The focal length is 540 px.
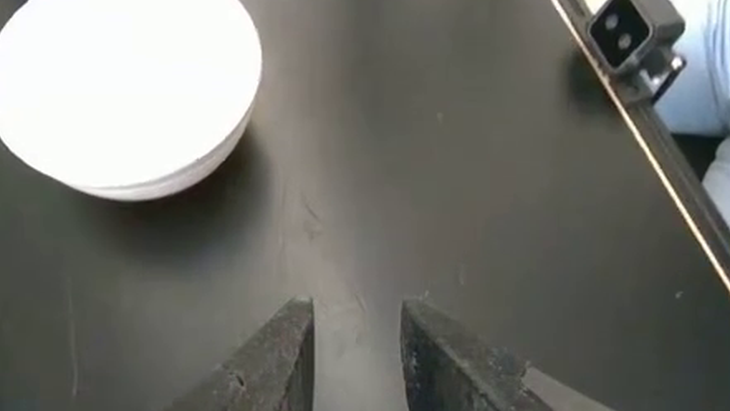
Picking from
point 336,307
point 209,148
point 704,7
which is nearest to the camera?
point 209,148

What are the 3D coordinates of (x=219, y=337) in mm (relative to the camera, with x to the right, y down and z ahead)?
(-84, 76, 299)

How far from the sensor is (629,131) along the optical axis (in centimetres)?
39.6

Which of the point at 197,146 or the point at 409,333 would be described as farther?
the point at 197,146

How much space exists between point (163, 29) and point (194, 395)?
0.300 metres

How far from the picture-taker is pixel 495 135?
1.248 ft

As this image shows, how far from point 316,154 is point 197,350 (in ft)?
0.476

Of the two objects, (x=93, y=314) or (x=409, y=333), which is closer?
(x=409, y=333)

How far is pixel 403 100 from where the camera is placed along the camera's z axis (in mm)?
383

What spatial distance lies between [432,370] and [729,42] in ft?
2.545

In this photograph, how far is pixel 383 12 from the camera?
414 millimetres

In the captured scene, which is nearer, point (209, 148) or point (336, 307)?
point (209, 148)

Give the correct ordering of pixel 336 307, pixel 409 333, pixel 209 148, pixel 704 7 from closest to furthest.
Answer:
pixel 409 333 < pixel 209 148 < pixel 336 307 < pixel 704 7

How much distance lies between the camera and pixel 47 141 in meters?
0.263

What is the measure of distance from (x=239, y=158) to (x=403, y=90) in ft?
0.412

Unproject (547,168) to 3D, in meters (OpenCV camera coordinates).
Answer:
(0.121, -0.025, 0.375)

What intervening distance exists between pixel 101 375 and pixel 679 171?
15.43 inches

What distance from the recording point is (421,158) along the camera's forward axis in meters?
0.365

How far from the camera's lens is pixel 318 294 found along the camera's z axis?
31.7 centimetres

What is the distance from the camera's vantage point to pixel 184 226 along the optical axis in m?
0.323

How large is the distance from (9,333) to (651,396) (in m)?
0.370

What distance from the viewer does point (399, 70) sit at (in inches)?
15.46

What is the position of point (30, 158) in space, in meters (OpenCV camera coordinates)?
(-0.168, -0.024, 0.253)
